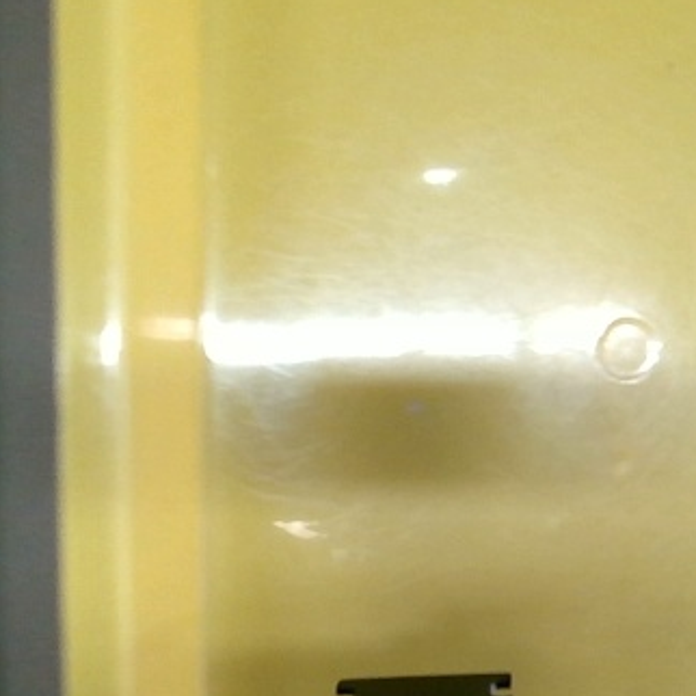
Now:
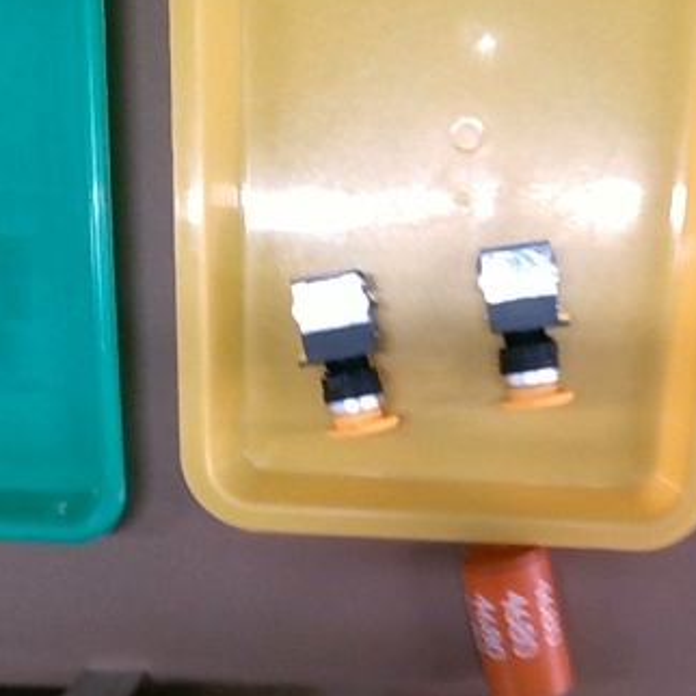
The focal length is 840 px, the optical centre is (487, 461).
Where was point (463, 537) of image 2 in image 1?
out of view
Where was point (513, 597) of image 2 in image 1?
out of view
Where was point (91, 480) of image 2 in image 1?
out of view
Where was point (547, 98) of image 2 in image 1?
out of view
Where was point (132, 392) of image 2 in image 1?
out of view
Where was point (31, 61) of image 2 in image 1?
out of view
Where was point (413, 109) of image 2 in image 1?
[529, 304]
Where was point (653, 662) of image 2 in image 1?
out of view
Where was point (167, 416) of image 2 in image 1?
out of view
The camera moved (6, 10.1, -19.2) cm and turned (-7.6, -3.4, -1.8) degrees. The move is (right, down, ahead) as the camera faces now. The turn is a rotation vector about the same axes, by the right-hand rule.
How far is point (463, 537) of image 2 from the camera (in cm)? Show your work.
Match in image 1: out of view, so can't triangulate
Depth by eye: about 42.5 cm
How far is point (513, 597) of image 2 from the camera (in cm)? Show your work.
Match in image 1: out of view, so can't triangulate
Depth by eye: about 41.9 cm
